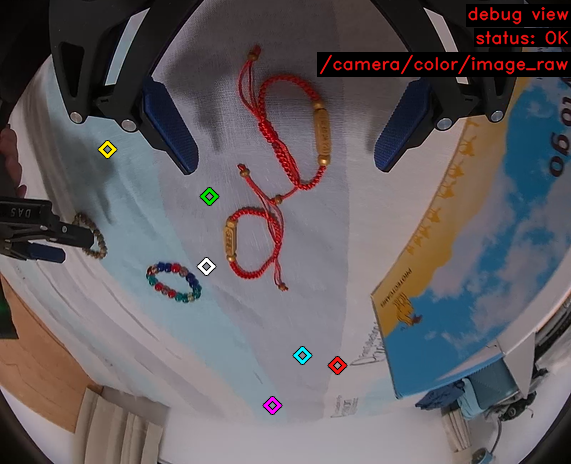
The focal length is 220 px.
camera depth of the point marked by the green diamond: 157 millimeters.
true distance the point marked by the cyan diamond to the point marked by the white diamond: 241 millimeters.
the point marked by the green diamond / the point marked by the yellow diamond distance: 112 millimeters.
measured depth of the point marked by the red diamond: 368 millimeters.
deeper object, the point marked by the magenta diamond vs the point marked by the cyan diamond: The point marked by the magenta diamond.
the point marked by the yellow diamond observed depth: 135 millimeters.
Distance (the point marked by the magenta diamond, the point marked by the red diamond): 443 millimeters.
